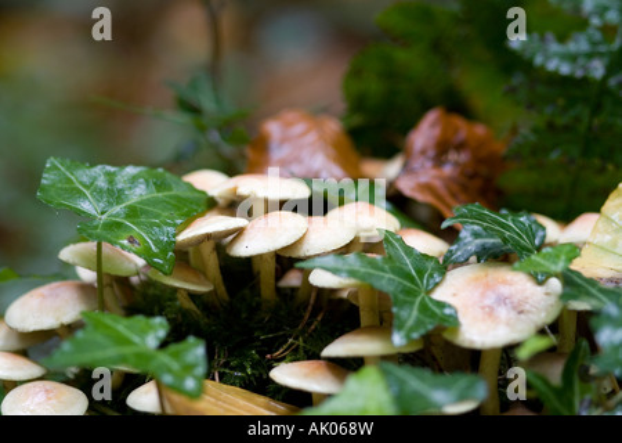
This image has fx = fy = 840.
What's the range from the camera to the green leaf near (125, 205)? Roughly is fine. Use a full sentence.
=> The distance from the camera to the green leaf near (125, 205) is 334 millimetres.
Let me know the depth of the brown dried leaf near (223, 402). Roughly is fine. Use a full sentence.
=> The distance between the lens and the brown dried leaf near (223, 402) is 291 millimetres.
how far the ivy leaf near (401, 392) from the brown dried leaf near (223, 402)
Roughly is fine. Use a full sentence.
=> The direct distance between the ivy leaf near (401, 392) and the brown dried leaf near (223, 402) works out to 69 millimetres.
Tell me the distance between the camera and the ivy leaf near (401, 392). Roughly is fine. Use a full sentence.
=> The z-distance from the camera to the ivy leaf near (401, 392) is 255 millimetres.
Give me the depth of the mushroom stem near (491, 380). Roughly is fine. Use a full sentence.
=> The distance between the lens and the mushroom stem near (491, 380) is 292 millimetres.
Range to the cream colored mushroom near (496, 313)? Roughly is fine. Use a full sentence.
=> The cream colored mushroom near (496, 313) has a depth from the camera of 272 millimetres.
